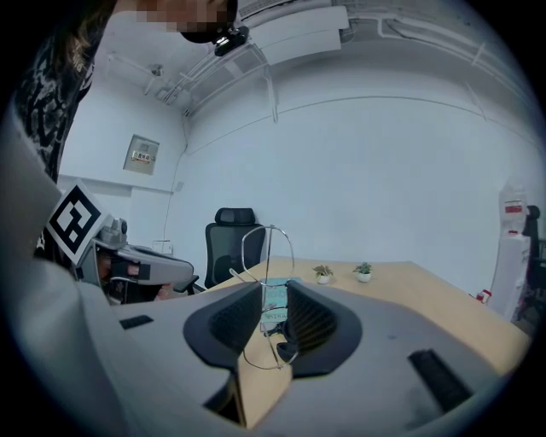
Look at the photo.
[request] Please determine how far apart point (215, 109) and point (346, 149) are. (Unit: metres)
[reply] 2.090 m
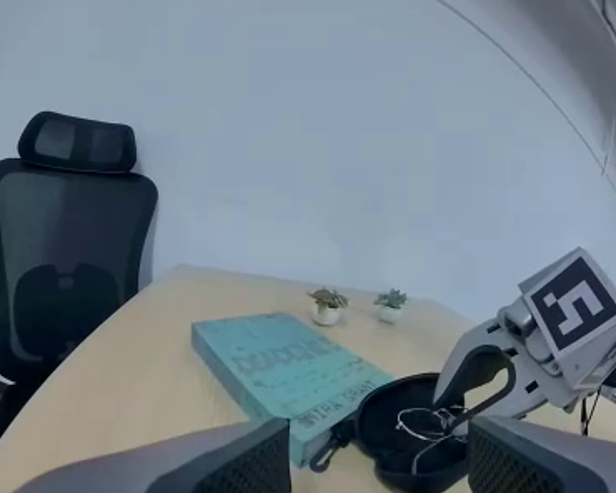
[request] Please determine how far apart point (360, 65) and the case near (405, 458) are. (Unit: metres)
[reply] 1.137 m
